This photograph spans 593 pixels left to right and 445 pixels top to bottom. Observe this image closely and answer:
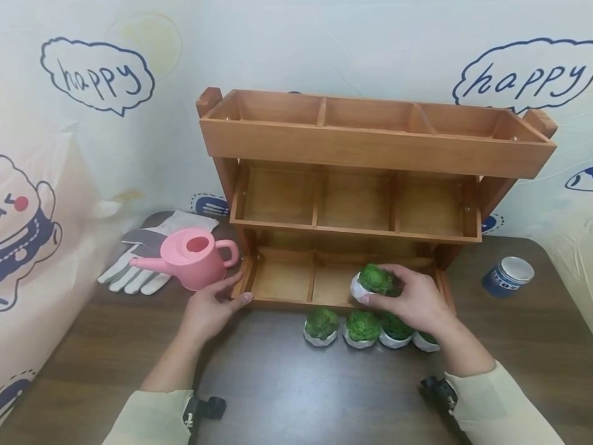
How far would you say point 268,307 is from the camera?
0.57m

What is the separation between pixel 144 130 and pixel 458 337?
23.76 inches

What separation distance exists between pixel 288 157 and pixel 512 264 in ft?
1.71

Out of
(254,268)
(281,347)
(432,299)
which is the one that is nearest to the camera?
(432,299)

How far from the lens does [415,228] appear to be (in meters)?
0.48

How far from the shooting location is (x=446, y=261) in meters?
0.57

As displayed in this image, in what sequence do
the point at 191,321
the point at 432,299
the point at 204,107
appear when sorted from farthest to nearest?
the point at 191,321, the point at 432,299, the point at 204,107

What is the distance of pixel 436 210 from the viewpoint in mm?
494

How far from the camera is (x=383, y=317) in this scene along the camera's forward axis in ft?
1.69

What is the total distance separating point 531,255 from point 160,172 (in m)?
0.89

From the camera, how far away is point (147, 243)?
0.73 metres

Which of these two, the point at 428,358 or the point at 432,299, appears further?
the point at 428,358

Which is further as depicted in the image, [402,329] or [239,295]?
[239,295]

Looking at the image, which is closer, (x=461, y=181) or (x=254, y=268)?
(x=461, y=181)

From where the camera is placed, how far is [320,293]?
0.61 metres

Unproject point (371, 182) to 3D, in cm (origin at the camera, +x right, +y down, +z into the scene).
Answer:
(13.6, -8.0, 51.1)

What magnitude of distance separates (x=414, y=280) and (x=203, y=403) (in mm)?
371

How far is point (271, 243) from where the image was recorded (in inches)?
27.21

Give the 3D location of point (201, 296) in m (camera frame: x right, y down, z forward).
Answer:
(-0.164, 0.143, 0.523)

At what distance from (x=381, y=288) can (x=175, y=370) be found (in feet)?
1.11

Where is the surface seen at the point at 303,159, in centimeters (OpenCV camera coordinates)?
(0.9, -8.4, 35.0)

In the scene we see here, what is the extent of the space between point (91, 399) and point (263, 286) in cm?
33.4

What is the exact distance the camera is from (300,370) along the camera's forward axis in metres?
0.51
